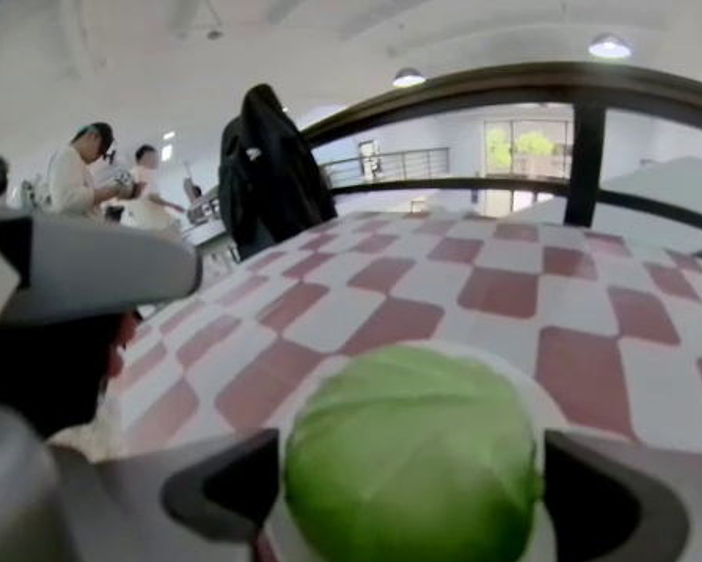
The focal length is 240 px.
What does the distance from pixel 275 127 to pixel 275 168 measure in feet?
0.34

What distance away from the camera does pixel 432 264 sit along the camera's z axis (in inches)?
10.50

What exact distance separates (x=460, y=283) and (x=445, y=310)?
4.8 cm

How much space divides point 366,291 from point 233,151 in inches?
30.26

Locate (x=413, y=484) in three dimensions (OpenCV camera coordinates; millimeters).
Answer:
(12, 45, 40)

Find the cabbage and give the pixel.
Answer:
(410, 474)

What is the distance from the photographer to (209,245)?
40.78 inches

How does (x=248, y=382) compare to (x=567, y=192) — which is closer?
(x=248, y=382)

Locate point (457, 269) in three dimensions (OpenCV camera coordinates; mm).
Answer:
(115, -16, 243)

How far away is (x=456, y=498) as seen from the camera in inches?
1.41

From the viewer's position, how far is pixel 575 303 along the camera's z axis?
14.6 centimetres

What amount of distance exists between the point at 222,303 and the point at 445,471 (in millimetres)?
349

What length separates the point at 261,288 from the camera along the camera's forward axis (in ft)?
1.08

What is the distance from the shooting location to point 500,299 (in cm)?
18.0

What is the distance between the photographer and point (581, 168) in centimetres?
28.5

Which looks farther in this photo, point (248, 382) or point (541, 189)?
point (541, 189)

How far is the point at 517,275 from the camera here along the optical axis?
20.5 cm
